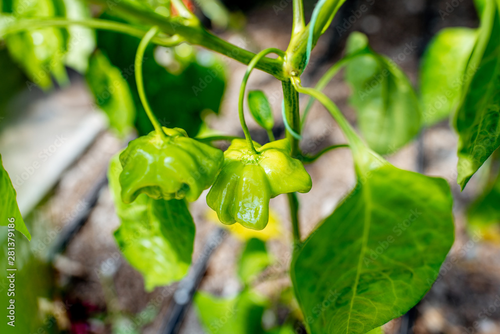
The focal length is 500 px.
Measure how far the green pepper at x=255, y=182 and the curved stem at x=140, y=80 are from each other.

approx. 7.6 centimeters

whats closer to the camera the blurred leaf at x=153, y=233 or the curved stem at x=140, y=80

the curved stem

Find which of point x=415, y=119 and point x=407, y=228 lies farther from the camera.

point x=415, y=119

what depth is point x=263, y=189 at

approx. 22.8 centimeters

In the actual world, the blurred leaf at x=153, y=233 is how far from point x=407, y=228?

approx. 15.4 centimeters

